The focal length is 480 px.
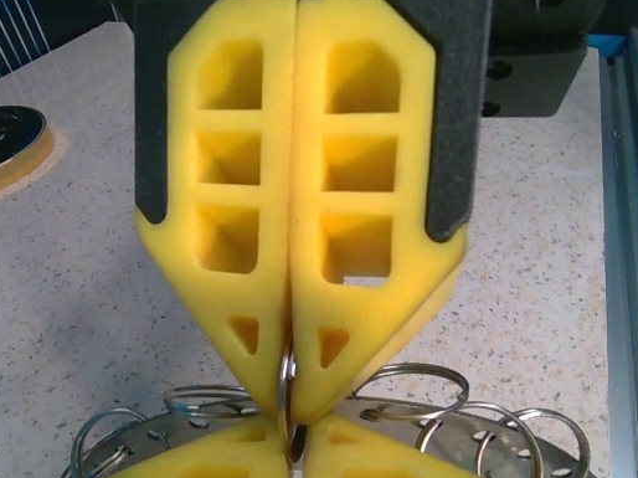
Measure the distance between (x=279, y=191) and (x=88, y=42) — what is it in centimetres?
77.0

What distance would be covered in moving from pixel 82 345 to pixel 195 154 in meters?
0.25

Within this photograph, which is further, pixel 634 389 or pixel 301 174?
pixel 634 389

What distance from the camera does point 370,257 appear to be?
8.0cm

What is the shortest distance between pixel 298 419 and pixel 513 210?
1.035 feet

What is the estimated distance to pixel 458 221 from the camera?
0.214 feet

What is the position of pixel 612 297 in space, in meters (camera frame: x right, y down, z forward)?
(0.172, 0.034, 0.291)

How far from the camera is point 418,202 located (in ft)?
0.22

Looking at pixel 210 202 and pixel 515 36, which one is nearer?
pixel 210 202

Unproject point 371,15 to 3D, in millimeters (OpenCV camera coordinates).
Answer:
(7, -30, 67)

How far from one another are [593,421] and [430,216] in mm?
221

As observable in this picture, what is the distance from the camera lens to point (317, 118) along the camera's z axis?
0.07 meters

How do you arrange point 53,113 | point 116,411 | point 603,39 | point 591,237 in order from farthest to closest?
1. point 603,39
2. point 53,113
3. point 591,237
4. point 116,411

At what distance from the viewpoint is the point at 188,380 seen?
259 millimetres

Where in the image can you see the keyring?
[520, 455]

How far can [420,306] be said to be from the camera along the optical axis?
68mm

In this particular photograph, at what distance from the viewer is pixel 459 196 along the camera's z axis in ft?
0.21

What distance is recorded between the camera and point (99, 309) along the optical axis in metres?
0.30
